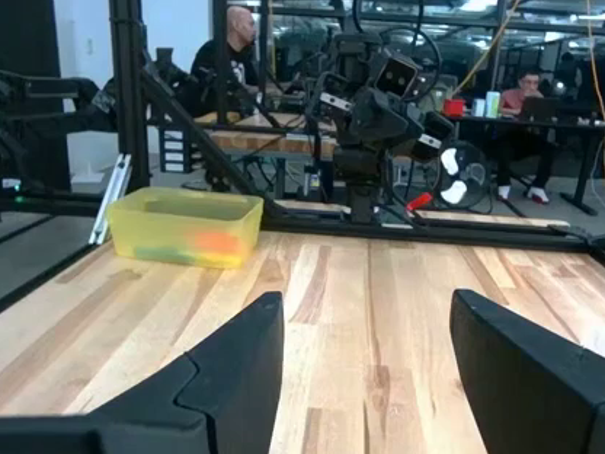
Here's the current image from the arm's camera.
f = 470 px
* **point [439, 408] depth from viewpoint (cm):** 36.7
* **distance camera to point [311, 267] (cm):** 63.0
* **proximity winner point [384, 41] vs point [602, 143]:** point [384, 41]
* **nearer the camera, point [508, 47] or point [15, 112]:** point [15, 112]
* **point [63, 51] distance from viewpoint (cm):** 342.5
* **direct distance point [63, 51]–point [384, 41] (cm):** 347.7
